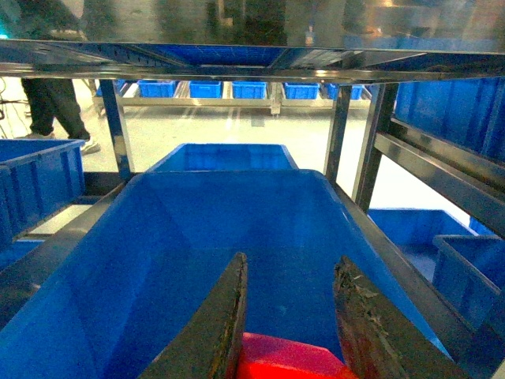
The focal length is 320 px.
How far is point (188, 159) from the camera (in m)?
0.990
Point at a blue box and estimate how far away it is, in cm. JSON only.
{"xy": [190, 157], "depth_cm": 99.3}
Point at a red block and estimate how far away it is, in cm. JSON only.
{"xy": [267, 357], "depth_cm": 7.7}
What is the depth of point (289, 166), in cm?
80.3
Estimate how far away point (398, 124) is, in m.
0.858
